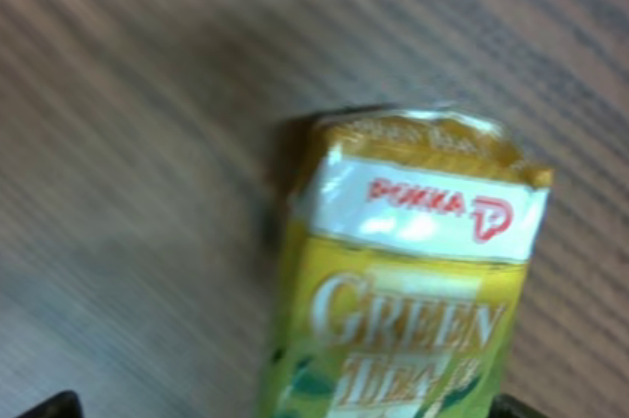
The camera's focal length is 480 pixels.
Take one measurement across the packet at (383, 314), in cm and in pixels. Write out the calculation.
Physical span ≈ 5.5 cm
Edges: (279, 298), (509, 335)
Apparent span = √((509 − 279)² + (335 − 298)²) = 233 px
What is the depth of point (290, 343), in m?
0.108
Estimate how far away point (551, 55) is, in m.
0.137
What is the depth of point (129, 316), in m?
0.148
